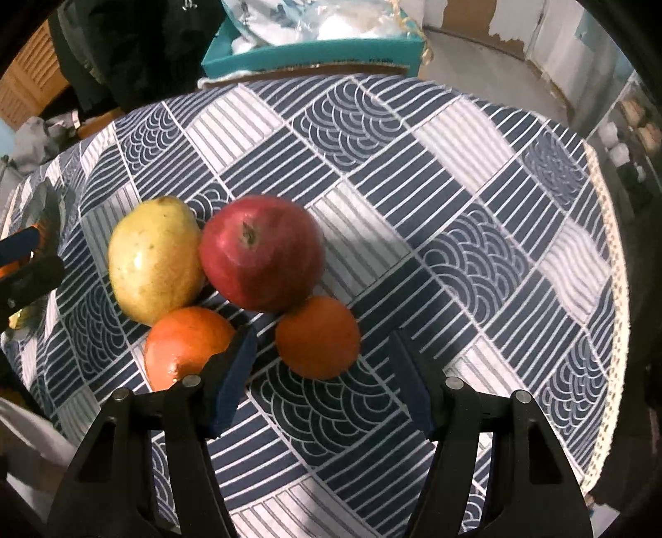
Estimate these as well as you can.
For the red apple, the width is 65 mm.
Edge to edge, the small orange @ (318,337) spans 43 mm.
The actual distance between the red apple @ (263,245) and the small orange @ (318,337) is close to 51 mm.
